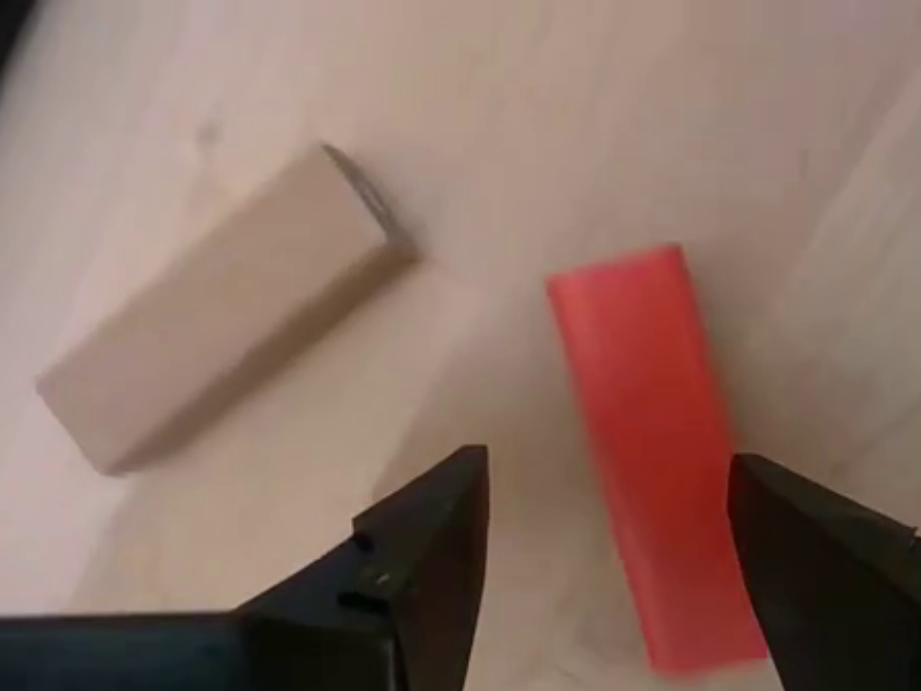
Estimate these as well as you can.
Scrolling through this picture from its lower end, which of the tan block at (220, 303) or the red block at (654, 447) do you come across first?
Options: the tan block | the red block
the red block

From the camera's angle, does the red block at (654, 447) head right if it's pushed away from the tan block at (220, 303)?
Options: no | yes
yes

Which side of the red block at (654, 447) needs a block so the tan block at (220, 303) can't slide sideways into it, left or right, from the camera's view?
Options: left | right
left

In top-left-origin pixel coordinates, is the y of the red block at (654, 447) minus the y of the tan block at (220, 303) positive or negative?
Options: positive | negative
positive

